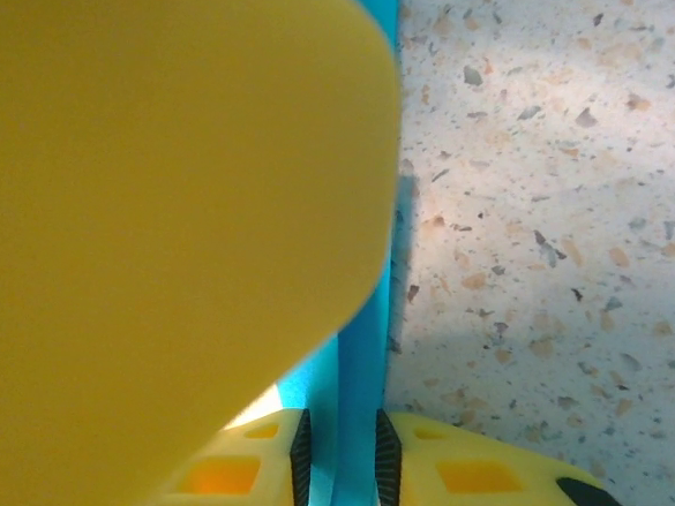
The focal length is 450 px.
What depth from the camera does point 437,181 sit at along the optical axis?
0.088m

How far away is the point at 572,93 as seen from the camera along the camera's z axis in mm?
77

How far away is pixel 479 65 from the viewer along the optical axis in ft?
0.274

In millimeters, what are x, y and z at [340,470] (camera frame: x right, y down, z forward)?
(1, 47, 95)

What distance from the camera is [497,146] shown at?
0.270 feet

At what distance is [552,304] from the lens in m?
0.079

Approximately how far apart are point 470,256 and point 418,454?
0.121ft

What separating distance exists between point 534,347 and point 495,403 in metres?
0.013

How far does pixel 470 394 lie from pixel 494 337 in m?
0.012

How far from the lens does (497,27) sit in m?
0.082

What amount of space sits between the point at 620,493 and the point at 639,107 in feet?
0.211

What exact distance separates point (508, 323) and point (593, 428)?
0.022m

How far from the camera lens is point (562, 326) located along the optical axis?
78mm

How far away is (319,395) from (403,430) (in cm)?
2.4

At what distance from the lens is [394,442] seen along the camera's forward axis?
75 mm

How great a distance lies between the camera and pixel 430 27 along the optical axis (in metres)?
0.088

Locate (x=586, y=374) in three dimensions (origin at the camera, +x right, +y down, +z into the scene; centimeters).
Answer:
(4.3, 2.1, 7.6)

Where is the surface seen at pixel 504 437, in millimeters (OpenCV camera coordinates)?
(31, 34, 82)
